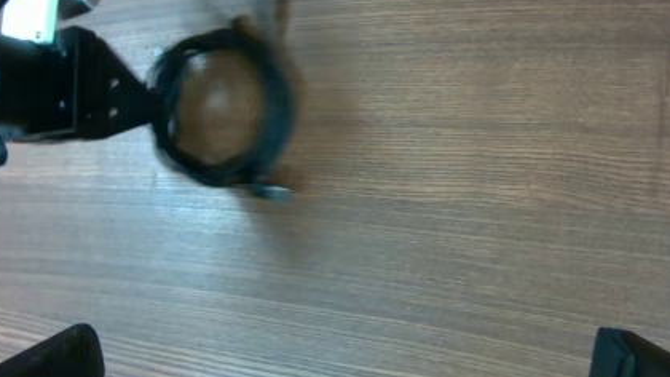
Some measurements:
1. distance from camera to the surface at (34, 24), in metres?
0.33 m
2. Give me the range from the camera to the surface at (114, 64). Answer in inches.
14 in
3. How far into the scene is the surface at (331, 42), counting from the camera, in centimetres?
40 cm
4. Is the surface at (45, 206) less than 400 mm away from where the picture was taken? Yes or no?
no
